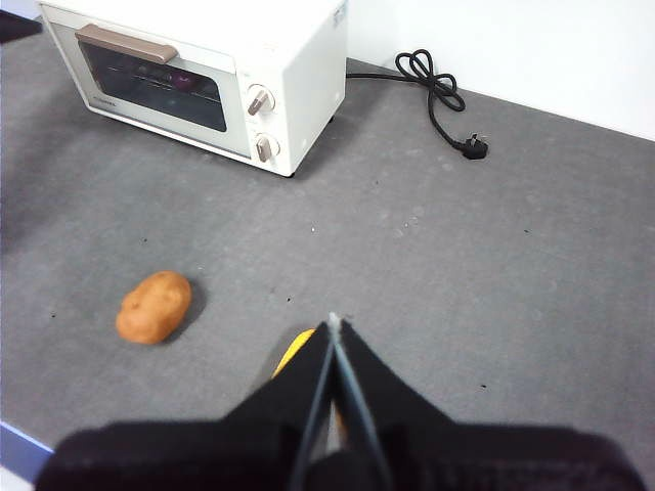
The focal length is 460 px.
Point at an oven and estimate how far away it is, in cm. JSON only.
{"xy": [297, 61], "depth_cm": 55.2}
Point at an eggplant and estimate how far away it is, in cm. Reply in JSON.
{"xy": [183, 78], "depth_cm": 59.8}
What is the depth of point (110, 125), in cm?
74.8
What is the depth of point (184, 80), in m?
0.60
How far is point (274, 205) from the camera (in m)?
0.67
